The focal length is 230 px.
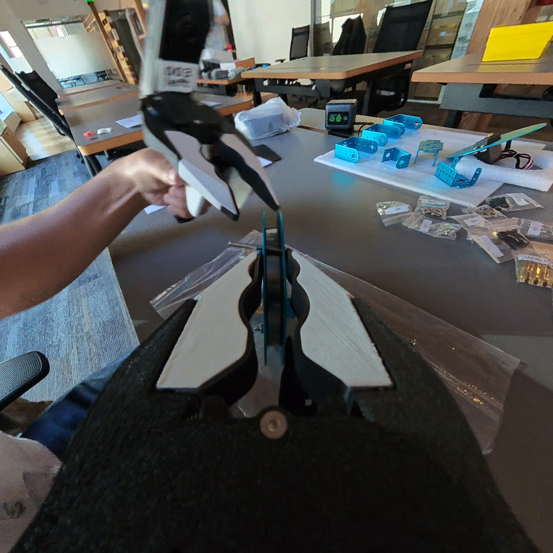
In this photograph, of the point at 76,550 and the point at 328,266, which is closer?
the point at 76,550

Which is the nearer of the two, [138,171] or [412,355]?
[412,355]

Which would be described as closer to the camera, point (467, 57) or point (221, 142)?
point (221, 142)

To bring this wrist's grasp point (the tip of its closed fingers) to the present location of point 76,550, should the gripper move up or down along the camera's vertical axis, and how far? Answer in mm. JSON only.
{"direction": "down", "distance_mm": 58}

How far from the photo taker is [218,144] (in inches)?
8.98

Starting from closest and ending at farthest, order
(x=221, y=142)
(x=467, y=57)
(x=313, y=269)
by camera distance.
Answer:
1. (x=313, y=269)
2. (x=221, y=142)
3. (x=467, y=57)

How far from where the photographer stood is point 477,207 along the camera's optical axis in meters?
0.320

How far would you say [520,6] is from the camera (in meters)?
1.511

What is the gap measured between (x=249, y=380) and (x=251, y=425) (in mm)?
24

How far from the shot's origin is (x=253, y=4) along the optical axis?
475.1cm

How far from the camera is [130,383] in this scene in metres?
0.064

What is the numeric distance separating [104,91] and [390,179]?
126.93 inches

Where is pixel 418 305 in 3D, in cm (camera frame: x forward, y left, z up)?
(23.0, -14.1, -2.8)

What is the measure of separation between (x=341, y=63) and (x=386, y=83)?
0.613m

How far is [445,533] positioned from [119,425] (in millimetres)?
67

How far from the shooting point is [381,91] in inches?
77.40

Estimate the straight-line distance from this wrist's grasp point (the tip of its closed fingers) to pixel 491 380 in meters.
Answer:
0.192

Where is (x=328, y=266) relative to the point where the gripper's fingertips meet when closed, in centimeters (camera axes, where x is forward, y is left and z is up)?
(12.9, -6.4, -0.3)

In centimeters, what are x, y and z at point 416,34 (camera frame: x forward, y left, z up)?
(185.9, -112.0, 193.5)

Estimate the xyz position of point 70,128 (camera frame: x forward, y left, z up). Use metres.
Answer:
(1.121, 0.996, 0.718)

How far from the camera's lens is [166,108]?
0.711ft

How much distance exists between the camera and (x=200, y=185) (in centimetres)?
18.8

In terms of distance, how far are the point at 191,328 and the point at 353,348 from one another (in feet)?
0.180

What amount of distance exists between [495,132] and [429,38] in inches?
76.92

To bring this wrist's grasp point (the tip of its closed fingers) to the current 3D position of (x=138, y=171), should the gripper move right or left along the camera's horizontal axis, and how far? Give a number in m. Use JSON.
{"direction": "left", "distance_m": 0.154}

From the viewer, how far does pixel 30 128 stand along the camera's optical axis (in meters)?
4.905

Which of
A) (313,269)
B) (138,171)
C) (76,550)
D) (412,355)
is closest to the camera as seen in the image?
(76,550)
